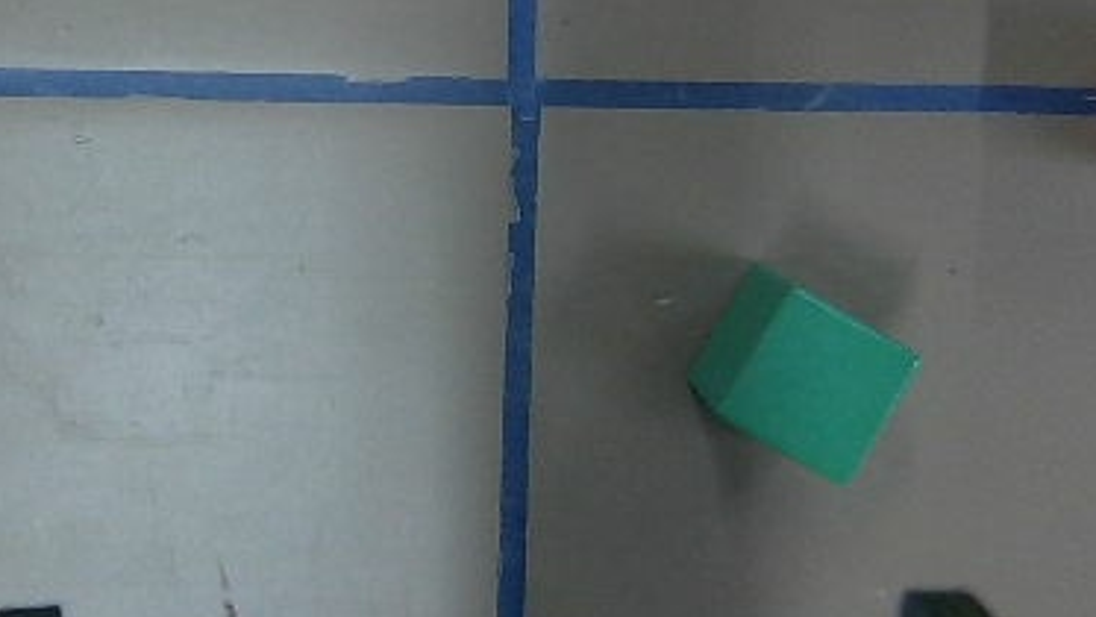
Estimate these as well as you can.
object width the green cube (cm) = 6.2
